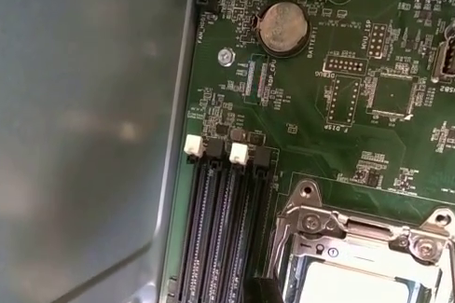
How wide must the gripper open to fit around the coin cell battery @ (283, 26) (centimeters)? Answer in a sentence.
A grasp on the coin cell battery @ (283, 26) requires a jaw opening of about 2.1 cm.
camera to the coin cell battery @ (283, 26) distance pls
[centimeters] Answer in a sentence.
Relative to the camera, the coin cell battery @ (283, 26) sits at a depth of 15.1 cm.
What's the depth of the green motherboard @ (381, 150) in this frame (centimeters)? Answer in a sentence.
The camera sees the green motherboard @ (381, 150) at a depth of 15.2 cm.
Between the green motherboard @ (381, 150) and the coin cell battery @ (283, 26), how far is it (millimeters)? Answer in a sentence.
The distance from the coin cell battery @ (283, 26) to the green motherboard @ (381, 150) is 65 mm.
